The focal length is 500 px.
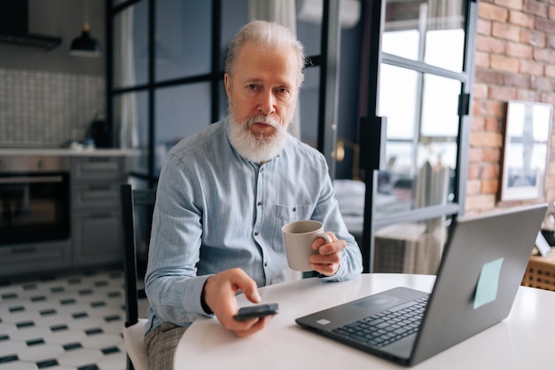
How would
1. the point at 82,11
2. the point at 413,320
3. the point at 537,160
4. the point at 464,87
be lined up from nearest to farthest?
the point at 413,320, the point at 464,87, the point at 537,160, the point at 82,11

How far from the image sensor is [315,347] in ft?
2.88

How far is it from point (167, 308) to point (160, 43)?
3038 millimetres

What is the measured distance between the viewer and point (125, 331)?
4.92ft

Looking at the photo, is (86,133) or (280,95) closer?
(280,95)

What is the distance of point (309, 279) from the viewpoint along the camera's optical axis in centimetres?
131

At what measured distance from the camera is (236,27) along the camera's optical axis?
2.77m

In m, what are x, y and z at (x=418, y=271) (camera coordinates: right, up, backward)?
(0.70, -0.43, -2.51)

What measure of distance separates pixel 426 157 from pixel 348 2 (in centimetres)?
381

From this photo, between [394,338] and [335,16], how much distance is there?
153 centimetres

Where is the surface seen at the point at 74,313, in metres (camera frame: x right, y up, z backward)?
(-1.27, -0.80, -3.14)

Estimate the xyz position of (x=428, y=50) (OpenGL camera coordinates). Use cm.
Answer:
(68, 60, -225)

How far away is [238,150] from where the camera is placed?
1.38 m

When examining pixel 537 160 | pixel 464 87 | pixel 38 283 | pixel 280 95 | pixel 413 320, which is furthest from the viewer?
pixel 38 283

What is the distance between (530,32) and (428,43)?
0.84 meters

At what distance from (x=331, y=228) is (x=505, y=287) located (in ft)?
2.04

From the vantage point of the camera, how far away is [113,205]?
4.07 metres

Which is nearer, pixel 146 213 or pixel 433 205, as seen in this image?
pixel 433 205

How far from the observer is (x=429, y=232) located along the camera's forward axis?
95.3 inches

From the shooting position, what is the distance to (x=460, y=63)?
2.37m

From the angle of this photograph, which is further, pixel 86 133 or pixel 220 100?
pixel 86 133

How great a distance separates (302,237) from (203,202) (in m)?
0.31

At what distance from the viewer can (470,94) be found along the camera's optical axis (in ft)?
7.77
